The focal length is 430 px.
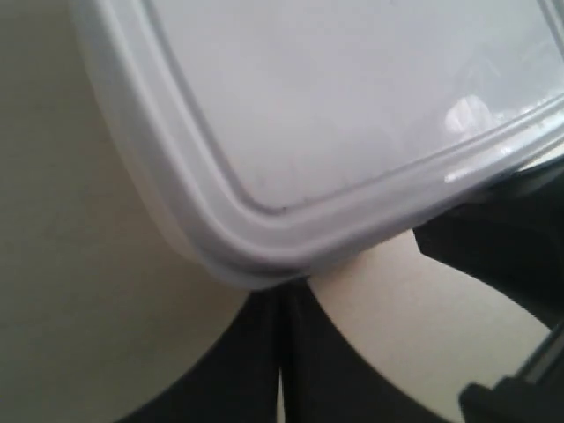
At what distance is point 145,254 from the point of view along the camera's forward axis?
0.157 metres

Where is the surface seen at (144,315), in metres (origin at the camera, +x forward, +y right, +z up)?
(0.152, -0.048, -0.043)

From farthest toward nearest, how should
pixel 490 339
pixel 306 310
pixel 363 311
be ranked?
1. pixel 490 339
2. pixel 363 311
3. pixel 306 310

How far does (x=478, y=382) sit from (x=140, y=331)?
15.7cm

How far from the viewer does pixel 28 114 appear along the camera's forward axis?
15.1 cm

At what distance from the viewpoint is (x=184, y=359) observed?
0.507 feet

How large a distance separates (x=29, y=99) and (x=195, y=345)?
0.104 metres

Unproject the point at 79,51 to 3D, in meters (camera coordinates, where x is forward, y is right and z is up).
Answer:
(0.163, -0.075, 0.052)

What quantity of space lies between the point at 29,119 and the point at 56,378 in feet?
0.283

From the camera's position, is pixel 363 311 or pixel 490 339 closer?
pixel 363 311

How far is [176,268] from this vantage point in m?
0.160

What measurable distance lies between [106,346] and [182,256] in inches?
1.51

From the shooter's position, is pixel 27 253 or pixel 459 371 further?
pixel 459 371

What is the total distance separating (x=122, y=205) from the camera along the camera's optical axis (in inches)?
6.19

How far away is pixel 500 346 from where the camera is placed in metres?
0.216

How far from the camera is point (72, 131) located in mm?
156

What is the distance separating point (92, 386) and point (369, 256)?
0.393 ft

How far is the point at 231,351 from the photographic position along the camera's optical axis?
0.078m

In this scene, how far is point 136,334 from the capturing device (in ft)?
0.492

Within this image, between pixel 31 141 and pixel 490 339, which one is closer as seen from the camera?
pixel 31 141

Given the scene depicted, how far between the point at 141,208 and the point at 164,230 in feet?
0.038

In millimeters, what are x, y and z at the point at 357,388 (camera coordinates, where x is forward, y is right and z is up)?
(68, 12, -30)

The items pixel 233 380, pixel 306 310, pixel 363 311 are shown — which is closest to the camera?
pixel 233 380
